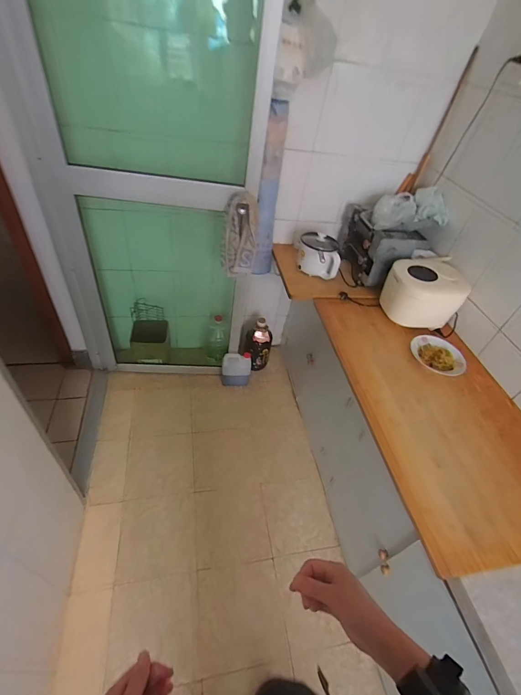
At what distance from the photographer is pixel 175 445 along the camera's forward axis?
163.7 centimetres

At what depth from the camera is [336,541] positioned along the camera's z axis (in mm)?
1364

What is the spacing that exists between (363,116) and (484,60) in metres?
0.44

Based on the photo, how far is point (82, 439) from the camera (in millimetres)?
1558

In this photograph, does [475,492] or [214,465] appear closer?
[475,492]

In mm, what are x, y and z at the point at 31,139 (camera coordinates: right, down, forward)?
(-757, -686, 1090)

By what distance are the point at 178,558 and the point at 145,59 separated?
2306 mm

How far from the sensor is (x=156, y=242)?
1608mm

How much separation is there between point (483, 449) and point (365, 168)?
128.1cm

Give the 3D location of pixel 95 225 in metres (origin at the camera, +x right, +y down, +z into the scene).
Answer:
(-0.714, -0.526, 1.430)

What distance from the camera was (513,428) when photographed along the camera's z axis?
43.37 inches

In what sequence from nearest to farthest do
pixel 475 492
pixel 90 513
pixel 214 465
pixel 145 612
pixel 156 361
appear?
pixel 475 492, pixel 145 612, pixel 90 513, pixel 214 465, pixel 156 361

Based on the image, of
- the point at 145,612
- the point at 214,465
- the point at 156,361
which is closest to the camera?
the point at 145,612

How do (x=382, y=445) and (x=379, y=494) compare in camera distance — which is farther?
(x=379, y=494)

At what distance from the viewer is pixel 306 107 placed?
1.30 meters

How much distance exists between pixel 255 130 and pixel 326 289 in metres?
0.67

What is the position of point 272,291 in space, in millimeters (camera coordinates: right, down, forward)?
(70, -326, 1909)

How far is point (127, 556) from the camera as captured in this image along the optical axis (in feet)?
4.12

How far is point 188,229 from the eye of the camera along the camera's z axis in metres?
1.61

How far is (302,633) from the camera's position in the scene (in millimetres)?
1183

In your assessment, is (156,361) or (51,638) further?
(156,361)

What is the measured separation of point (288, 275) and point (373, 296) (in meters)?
0.40

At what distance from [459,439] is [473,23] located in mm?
1494
